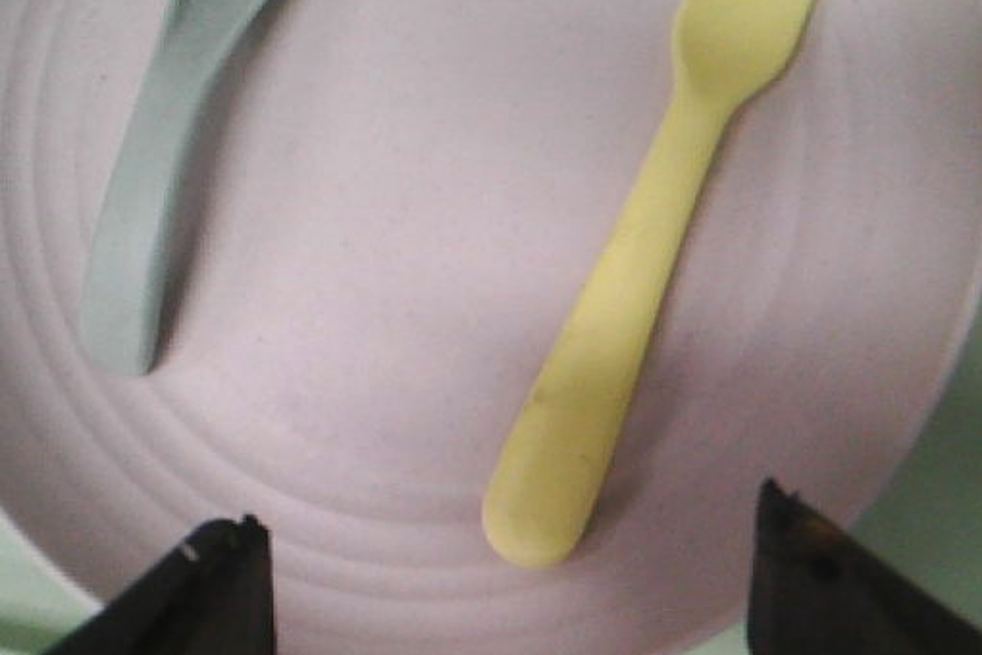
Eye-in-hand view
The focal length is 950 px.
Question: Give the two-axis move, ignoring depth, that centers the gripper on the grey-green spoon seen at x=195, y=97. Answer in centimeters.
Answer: 7 centimetres to the left and 4 centimetres up to line up with the grey-green spoon seen at x=195, y=97.

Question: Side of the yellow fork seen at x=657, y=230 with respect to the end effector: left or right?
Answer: Going by the photo, right.

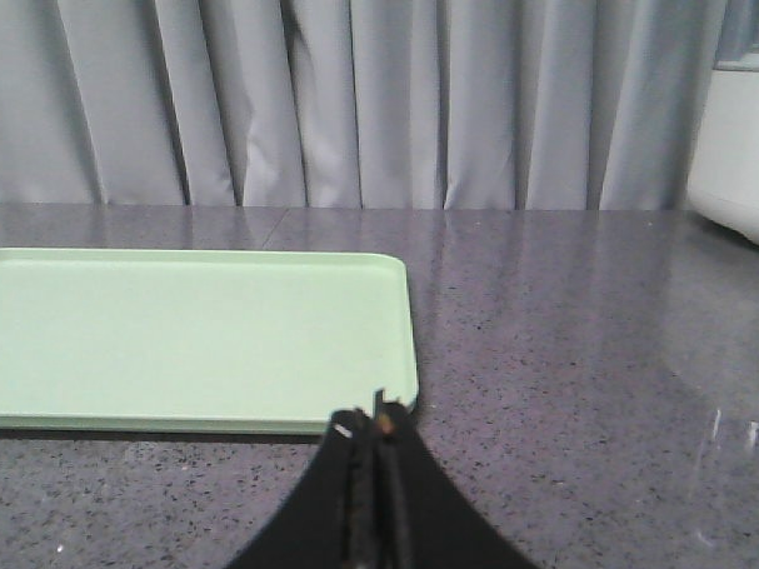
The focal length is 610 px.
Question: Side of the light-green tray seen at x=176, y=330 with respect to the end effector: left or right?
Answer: Going by the photo, left.

